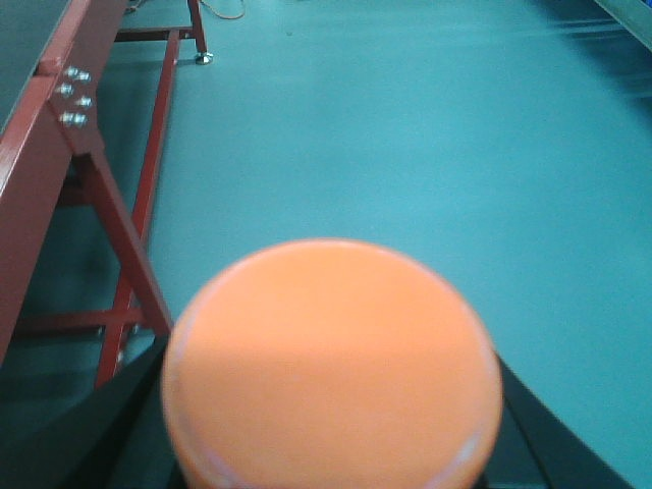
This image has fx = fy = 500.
Operator: The spot at pixel (121, 306) and the big orange disc near (331, 363): which of them is farther from the lens?
Robot: The spot at pixel (121, 306)
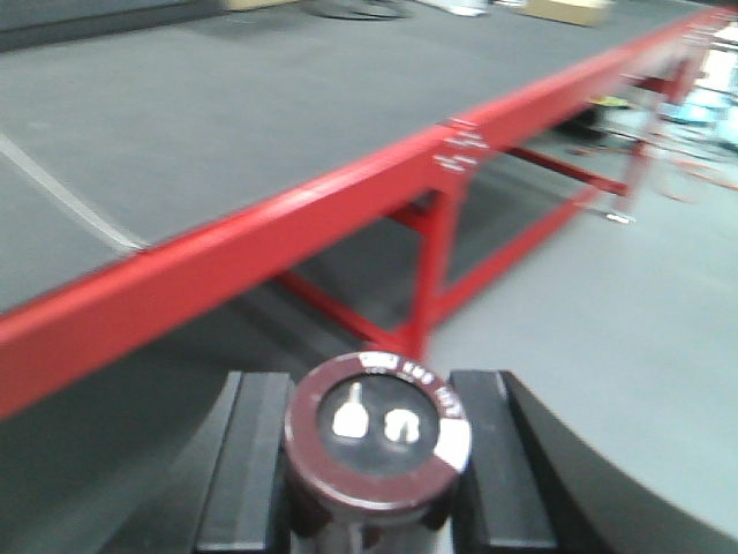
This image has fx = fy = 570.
Operator: The spot at pixel (369, 344) and the cylindrical capacitor near (378, 434): which of them is farther from the lens?
Robot: The spot at pixel (369, 344)
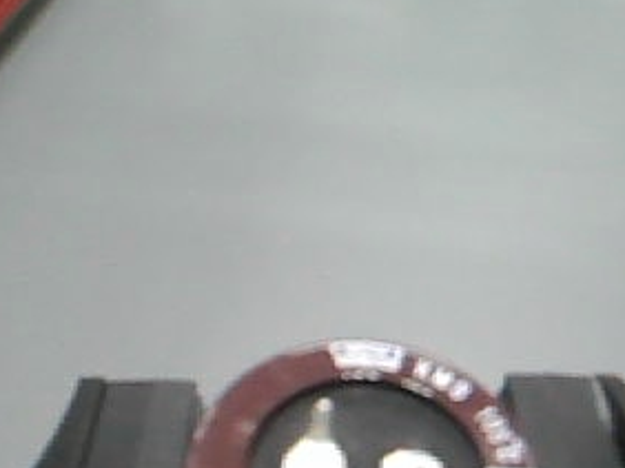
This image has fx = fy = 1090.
Operator: The spot at pixel (227, 429) and the spot at pixel (448, 302): which of them is farther from the lens?
Robot: The spot at pixel (448, 302)
